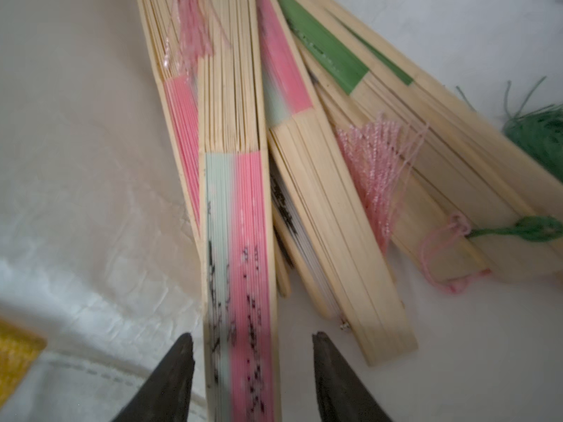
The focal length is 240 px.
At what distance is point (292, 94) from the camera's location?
0.109 meters

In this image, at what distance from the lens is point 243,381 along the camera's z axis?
0.088 meters

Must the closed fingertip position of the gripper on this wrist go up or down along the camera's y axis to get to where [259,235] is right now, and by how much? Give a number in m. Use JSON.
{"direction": "up", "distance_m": 0.042}

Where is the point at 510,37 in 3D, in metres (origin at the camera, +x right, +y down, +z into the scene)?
(0.144, -0.103, 0.169)

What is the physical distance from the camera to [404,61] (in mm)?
115

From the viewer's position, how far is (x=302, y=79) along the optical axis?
10.9 centimetres

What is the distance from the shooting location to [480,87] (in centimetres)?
16.1

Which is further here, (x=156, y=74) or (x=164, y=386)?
(x=156, y=74)

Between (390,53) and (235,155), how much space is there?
8.5 cm

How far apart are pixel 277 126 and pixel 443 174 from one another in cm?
7.7

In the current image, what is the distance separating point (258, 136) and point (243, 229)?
0.037 m

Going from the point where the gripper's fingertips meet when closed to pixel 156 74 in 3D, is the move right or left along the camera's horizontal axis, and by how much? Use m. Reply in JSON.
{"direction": "left", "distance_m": 0.051}

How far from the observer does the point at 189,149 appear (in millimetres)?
108

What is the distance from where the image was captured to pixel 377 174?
11.4cm

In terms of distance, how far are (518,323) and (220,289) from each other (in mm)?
165

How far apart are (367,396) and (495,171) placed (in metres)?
0.101

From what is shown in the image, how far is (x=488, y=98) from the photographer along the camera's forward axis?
160 mm

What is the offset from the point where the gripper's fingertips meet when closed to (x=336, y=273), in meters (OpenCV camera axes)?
(0.033, -0.026, 0.008)

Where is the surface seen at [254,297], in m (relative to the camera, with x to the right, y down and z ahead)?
(-0.011, 0.031, 0.092)

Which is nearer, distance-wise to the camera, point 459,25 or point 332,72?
point 332,72

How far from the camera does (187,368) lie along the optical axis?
0.081 metres

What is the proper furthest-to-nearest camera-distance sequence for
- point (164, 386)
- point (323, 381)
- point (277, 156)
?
point (277, 156) > point (323, 381) > point (164, 386)

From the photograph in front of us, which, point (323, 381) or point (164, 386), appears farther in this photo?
point (323, 381)

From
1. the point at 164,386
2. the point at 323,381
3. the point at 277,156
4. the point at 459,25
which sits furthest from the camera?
the point at 459,25

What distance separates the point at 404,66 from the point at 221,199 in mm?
100

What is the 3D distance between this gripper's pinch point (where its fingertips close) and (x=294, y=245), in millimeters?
42

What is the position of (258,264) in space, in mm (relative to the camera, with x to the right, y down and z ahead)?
(-10, 20, 93)
